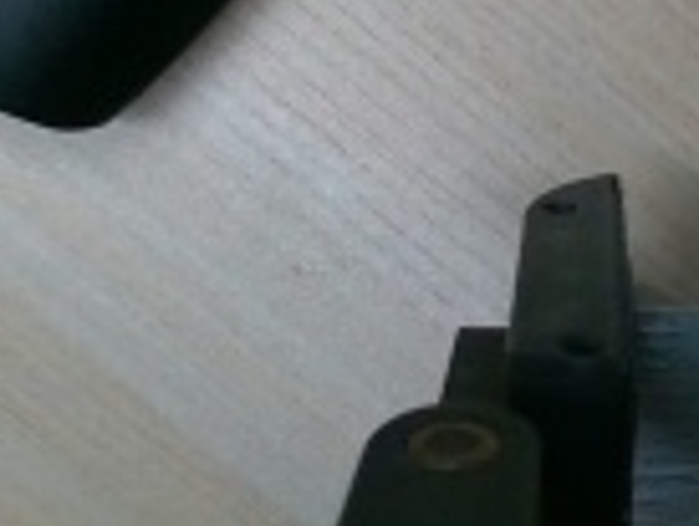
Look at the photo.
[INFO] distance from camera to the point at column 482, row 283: 12cm
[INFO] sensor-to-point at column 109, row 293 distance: 13cm
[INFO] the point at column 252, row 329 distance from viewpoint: 13cm
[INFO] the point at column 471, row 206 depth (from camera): 12cm
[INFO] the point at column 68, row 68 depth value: 11cm
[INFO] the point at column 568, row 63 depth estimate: 11cm
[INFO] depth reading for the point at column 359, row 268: 12cm
